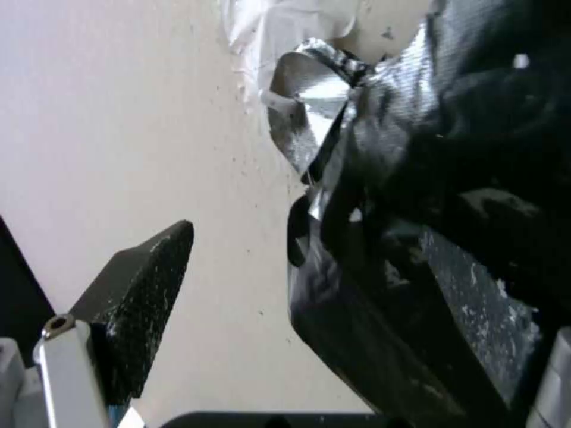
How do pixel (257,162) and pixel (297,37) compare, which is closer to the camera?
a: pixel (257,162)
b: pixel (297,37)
b
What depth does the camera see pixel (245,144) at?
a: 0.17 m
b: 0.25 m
b
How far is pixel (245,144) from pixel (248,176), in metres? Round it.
0.02 m
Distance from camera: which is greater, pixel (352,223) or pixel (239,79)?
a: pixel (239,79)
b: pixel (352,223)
a
